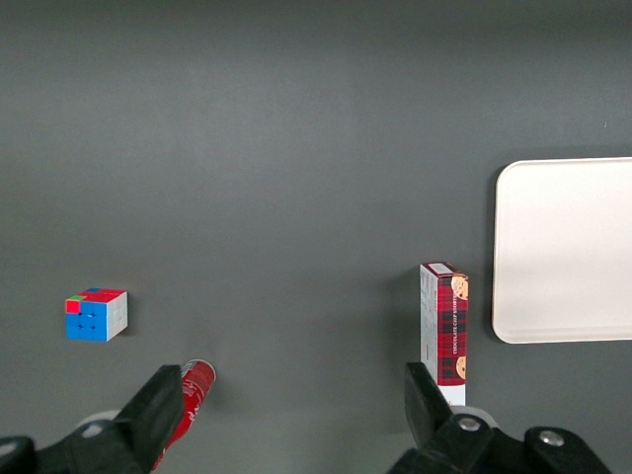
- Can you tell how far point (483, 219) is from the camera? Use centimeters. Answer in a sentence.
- Point (483, 219) sits 55.0 centimeters from the camera.
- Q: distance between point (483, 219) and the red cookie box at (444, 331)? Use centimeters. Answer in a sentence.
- The direct distance between point (483, 219) and the red cookie box at (444, 331) works out to 17.9 centimeters.
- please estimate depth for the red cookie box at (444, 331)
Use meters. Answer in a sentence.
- The estimated depth of the red cookie box at (444, 331) from the camera is 0.479 meters.
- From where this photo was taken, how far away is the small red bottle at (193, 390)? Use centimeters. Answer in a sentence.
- The distance from the camera to the small red bottle at (193, 390) is 50.2 centimeters.
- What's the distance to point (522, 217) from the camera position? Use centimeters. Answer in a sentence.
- Point (522, 217) sits 54.7 centimeters from the camera.
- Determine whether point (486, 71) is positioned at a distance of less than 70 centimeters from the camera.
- yes
